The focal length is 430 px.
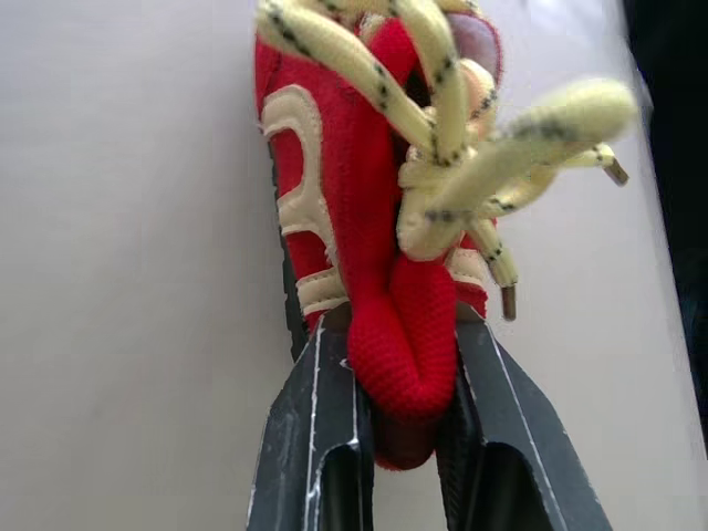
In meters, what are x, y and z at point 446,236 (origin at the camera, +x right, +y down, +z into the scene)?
(0.014, -0.005, 0.064)

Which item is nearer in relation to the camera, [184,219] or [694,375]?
[184,219]

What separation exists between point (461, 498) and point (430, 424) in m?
0.011

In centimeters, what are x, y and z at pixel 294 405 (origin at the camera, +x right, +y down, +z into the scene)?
(-0.8, 1.9, 6.0)

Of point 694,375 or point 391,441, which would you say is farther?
point 694,375

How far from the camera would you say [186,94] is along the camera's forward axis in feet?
0.454

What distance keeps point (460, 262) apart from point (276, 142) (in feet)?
0.179

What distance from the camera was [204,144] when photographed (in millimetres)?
135

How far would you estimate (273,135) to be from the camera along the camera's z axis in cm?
10.7

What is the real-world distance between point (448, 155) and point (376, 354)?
31mm

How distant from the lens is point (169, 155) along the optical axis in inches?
5.17

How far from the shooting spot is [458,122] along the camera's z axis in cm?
6.2

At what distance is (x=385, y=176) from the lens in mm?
73

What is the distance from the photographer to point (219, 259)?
0.126m

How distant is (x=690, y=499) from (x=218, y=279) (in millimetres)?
213

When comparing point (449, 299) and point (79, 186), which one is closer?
point (449, 299)

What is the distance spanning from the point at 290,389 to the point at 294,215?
0.047 meters

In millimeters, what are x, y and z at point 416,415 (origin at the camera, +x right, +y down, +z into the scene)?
(9, 21, 62)

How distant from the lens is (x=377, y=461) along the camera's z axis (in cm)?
7.1

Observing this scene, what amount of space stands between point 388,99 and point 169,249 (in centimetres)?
8.6

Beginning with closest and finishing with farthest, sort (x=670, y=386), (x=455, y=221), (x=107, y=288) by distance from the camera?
(x=455, y=221), (x=107, y=288), (x=670, y=386)

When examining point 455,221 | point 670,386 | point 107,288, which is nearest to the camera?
point 455,221

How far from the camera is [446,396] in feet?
0.206
